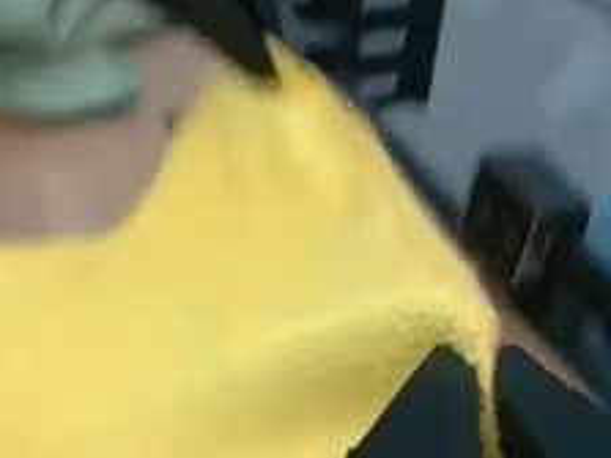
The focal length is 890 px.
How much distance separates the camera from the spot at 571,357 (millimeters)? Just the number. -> 338
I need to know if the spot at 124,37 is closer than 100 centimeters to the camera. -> Yes.
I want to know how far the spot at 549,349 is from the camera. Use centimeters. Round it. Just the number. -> 34
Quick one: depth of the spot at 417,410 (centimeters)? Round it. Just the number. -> 8
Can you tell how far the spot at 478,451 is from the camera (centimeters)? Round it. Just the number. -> 8
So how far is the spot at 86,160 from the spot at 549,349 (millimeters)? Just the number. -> 232
